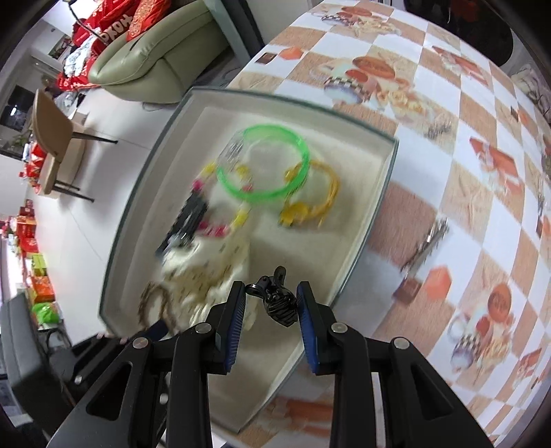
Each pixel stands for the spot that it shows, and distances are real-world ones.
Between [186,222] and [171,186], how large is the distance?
0.189ft

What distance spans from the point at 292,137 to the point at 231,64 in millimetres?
1181

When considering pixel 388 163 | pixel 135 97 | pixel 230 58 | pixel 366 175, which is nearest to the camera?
pixel 388 163

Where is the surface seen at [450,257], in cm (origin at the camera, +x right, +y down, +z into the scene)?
(16.0, 1.9, 13.7)

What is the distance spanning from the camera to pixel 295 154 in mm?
177

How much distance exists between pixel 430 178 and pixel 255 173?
163 millimetres

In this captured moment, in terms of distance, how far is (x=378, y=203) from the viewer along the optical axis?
0.422 feet

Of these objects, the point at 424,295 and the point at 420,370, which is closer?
the point at 420,370

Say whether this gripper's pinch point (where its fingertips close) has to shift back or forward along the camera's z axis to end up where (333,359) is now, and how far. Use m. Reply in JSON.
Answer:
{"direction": "back", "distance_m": 0.067}

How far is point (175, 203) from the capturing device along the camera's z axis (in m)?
0.20

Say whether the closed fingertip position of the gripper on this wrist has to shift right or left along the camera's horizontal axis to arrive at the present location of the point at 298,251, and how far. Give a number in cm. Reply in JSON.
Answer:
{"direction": "right", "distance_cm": 2.1}

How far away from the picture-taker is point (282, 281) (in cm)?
12.0

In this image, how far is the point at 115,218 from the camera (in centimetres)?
101.4

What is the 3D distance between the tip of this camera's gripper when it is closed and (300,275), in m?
0.04

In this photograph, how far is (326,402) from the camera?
0.15 m

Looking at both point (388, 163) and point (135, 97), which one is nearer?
point (388, 163)

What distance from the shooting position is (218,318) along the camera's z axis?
0.277 ft

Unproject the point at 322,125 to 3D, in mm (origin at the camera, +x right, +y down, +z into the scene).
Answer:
(45, -96, 165)

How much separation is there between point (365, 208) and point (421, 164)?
0.249ft

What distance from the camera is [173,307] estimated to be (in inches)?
7.52

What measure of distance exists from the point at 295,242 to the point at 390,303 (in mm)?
96

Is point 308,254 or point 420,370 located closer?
point 420,370

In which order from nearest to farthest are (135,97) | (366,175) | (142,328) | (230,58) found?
(366,175), (142,328), (135,97), (230,58)

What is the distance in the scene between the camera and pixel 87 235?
3.594ft

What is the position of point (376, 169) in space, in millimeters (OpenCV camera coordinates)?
(92, -57, 161)

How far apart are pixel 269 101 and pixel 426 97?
17.9cm

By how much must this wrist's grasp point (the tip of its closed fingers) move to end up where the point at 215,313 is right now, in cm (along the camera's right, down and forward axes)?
(-2.6, -0.1, -4.0)
